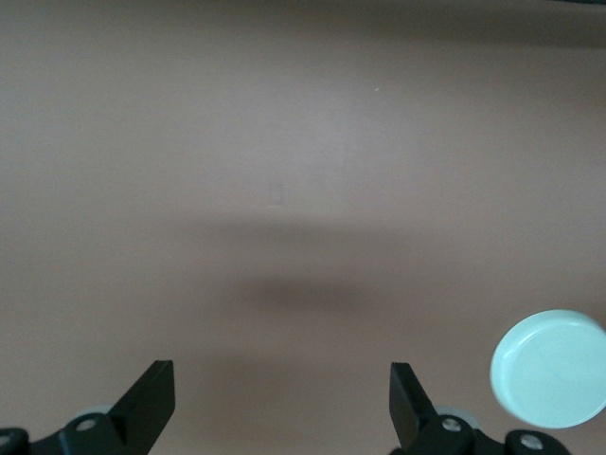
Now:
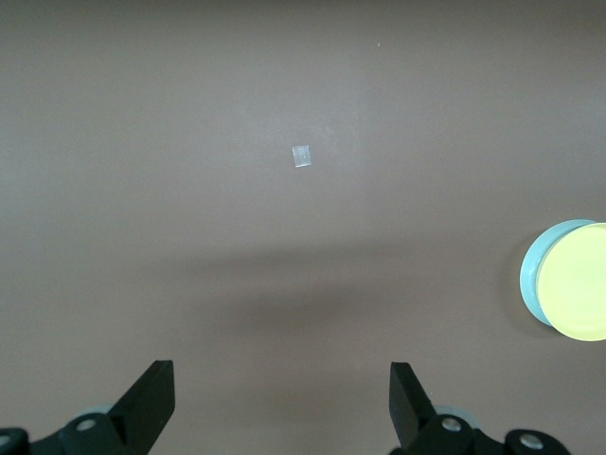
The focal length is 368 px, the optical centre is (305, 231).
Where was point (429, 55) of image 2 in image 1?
[430, 110]
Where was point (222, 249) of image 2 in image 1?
[177, 282]
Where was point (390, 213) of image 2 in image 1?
[362, 273]
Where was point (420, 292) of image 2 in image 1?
[382, 360]
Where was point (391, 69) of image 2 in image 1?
[387, 119]
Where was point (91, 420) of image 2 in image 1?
on the gripper
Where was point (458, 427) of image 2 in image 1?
on the gripper
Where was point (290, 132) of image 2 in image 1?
[266, 170]
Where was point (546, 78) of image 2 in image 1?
[556, 154]
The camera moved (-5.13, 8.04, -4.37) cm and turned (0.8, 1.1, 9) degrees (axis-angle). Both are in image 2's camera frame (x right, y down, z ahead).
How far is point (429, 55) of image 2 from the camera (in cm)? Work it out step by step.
Same point in image 1: (430, 110)
Lens distortion: small
With the camera's turn undone = (430, 110) rotated by (-0.8, -1.1, -9) degrees = (402, 99)
Parallax in y = 99 - 55 = 44 px
Pixels from centre = 99 - 231 = -132 px
Depth = (focal length * move down - pixels from centre * move ahead) / parallax = (368 * 8.04 - (-132) * (-4.37)) / 44 = (2958.72 - 576.84) / 44 = 2381.88 / 44 = 54.1 cm
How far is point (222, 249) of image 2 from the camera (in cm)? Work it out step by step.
Same point in image 1: (177, 282)
Lens distortion: small
With the camera's turn undone = (177, 282) rotated by (-0.8, -1.1, -9) degrees = (179, 308)
Parallax in y = 308 - 249 = 59 px
Pixels from centre = 308 - 231 = 77 px
Depth = (focal length * move down - pixels from centre * move ahead) / parallax = (368 * 8.04 - 77 * (-4.37)) / 59 = (2958.72 - (-336.49)) / 59 = 3295.21 / 59 = 55.9 cm
